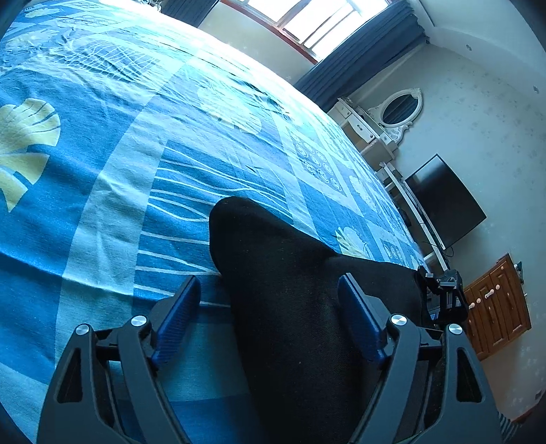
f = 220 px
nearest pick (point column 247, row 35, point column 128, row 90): Point column 128, row 90.
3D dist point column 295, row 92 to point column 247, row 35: 182cm.
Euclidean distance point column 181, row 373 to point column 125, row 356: 5cm.
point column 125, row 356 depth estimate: 5cm.
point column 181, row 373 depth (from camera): 8cm.
